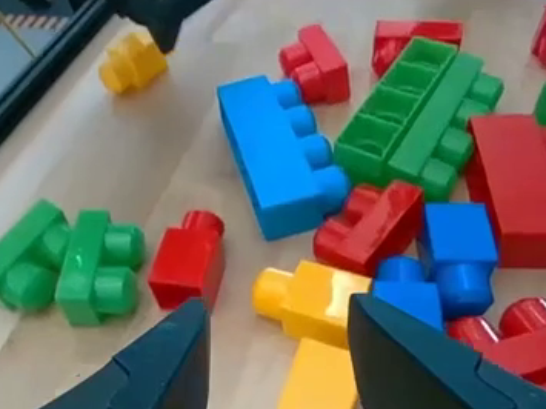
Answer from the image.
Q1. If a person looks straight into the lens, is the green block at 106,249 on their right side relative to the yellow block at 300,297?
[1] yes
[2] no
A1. 1

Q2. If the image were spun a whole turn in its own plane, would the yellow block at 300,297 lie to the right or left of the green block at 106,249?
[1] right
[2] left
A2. 1

